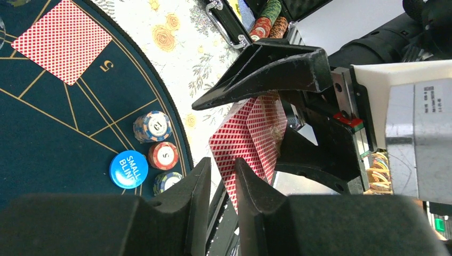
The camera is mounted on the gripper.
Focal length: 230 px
1. If this image loads line by line from the top down, which of the blue disc or the red-backed playing card at (x=63, y=42) appears on screen first?
the red-backed playing card
2. If a horizontal line sweeps down the photo from its top edge, which would it touch first, the red-backed playing card at (x=63, y=42) or the blue disc?
the red-backed playing card
3. When listing objects in order starting from the image's right edge, does the blue disc come before or after the gripper?
after
